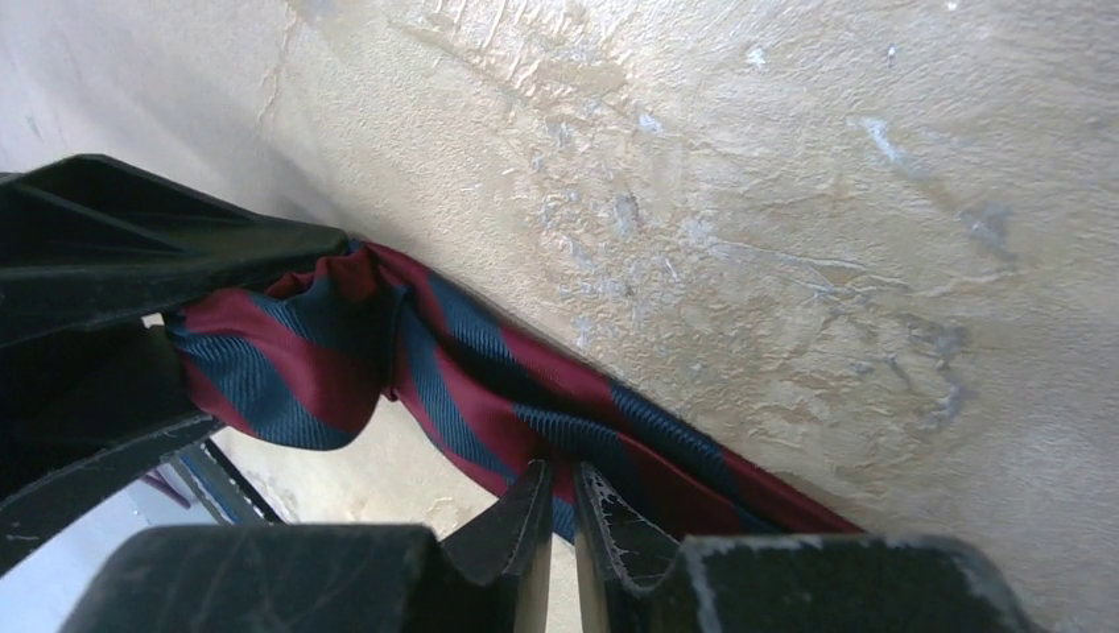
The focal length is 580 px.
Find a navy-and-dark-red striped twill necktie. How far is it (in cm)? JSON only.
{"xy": [363, 330], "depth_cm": 15.6}
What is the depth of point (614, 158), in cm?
10.8
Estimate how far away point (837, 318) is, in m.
0.095
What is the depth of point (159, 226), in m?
0.163
